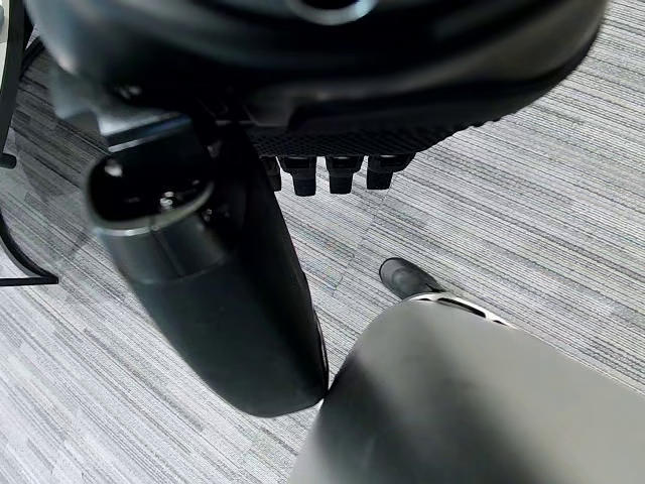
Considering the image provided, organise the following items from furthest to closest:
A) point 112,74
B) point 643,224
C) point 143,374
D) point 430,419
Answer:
point 143,374
point 643,224
point 430,419
point 112,74

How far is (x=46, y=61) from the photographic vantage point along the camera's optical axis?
920 mm

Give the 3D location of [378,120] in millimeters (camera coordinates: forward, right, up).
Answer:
(66, 12, 28)

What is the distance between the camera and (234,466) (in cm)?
64.5

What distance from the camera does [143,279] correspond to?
0.180 ft

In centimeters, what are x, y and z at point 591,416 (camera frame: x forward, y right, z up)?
(10.1, 9.1, -5.6)

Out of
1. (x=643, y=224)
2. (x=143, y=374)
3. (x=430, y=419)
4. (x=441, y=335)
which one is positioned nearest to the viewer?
(x=430, y=419)

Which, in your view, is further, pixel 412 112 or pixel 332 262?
pixel 332 262

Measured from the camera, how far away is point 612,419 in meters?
0.104

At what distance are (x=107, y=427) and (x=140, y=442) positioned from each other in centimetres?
10.5

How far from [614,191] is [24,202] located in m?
1.417

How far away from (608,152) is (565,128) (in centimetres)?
7.8

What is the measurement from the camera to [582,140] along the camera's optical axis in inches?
20.59

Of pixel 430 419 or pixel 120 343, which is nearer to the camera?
pixel 430 419

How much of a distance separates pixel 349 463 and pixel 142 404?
0.827 m

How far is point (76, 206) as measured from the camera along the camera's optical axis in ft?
2.696

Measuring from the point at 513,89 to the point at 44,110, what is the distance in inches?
49.59

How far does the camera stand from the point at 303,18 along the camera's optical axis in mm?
48

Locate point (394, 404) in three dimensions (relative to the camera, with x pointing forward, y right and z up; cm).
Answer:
(8.9, 2.1, -4.5)

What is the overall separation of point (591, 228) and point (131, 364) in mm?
985

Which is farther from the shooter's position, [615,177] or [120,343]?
[120,343]

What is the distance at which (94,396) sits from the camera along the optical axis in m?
0.758

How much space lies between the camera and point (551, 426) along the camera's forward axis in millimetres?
91
